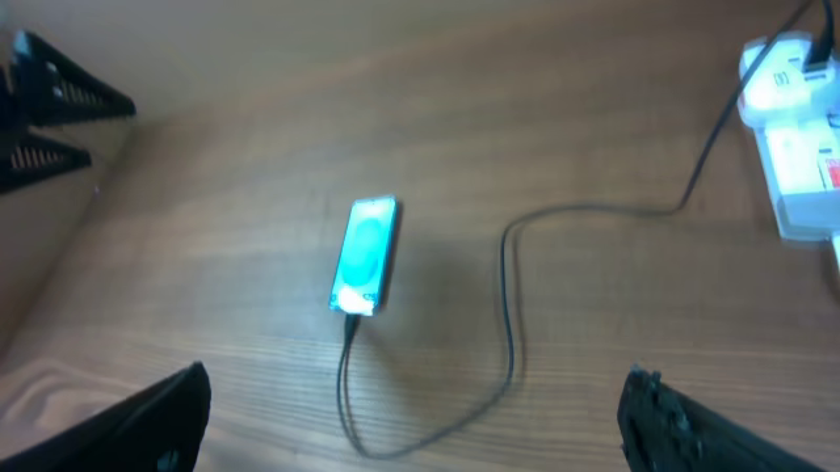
[request] How far forward of the tool tip is the phone near 362,270, along the tool axis?
[reply] 0.375 m ahead.
[request] What lateral correction lines the TCP up with the phone near 362,270?
[reply] Should be 0.066 m to the left.
